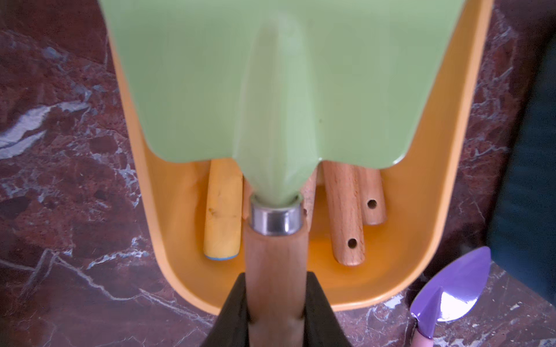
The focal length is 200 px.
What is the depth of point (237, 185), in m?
0.14
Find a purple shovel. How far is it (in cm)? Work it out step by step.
Pixel: (446, 298)
Opposite edges: (417, 326), (490, 256)
Size in the image = √((490 − 417)² + (326 − 256)²) = 101 px
Physical size ≈ 10.3 cm
Depth = focal length × physical size / size in the image = 200 × 10.3 / 101 = 20.4 cm
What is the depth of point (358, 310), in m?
0.21
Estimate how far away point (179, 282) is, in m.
0.11
